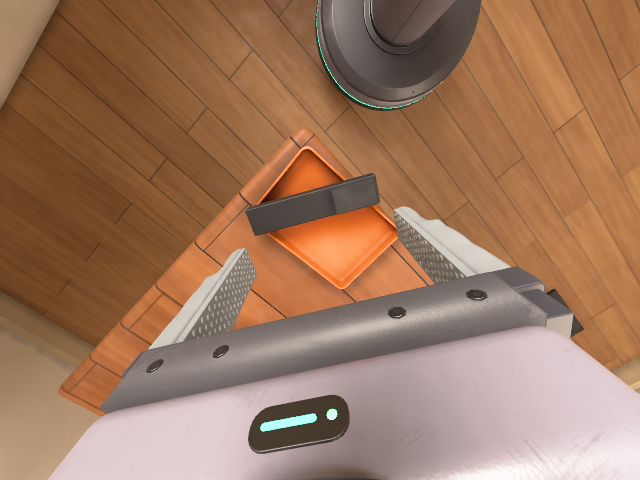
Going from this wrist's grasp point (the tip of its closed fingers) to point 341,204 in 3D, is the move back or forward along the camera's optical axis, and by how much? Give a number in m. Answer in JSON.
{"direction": "forward", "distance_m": 0.099}

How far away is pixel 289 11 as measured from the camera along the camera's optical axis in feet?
2.735

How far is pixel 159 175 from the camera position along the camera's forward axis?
101.2 centimetres

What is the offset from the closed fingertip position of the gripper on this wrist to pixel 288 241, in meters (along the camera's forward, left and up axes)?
(0.164, 0.046, 0.000)

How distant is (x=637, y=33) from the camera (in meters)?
0.874

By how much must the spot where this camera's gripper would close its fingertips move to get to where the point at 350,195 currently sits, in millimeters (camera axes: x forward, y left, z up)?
(95, -33, 53)

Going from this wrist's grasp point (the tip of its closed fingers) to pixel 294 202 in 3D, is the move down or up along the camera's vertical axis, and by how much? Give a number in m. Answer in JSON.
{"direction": "up", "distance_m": 0.047}

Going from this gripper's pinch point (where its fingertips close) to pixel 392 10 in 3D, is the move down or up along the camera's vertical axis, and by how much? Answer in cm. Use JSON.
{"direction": "up", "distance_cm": 48.7}

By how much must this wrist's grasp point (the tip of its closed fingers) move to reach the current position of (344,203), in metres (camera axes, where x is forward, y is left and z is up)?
(0.099, -0.027, 0.044)

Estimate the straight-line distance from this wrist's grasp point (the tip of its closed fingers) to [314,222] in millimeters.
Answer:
159

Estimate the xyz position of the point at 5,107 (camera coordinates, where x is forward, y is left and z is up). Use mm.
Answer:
(917, 1162, 490)

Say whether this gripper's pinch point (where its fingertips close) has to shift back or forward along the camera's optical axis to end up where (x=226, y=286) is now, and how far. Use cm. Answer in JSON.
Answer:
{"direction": "back", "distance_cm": 4.3}

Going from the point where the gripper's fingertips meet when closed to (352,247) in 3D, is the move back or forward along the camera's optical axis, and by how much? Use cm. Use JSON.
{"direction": "forward", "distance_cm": 17.1}

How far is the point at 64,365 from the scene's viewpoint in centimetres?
125.3

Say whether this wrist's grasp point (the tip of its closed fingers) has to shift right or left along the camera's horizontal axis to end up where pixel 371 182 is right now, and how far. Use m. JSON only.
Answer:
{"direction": "right", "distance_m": 0.056}

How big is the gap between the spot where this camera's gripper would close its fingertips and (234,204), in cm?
19.7

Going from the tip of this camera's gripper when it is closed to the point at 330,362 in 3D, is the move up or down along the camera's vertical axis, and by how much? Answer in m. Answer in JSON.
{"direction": "down", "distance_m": 0.026}

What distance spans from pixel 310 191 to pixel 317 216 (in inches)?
1.22

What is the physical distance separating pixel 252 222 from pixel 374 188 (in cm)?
15.0
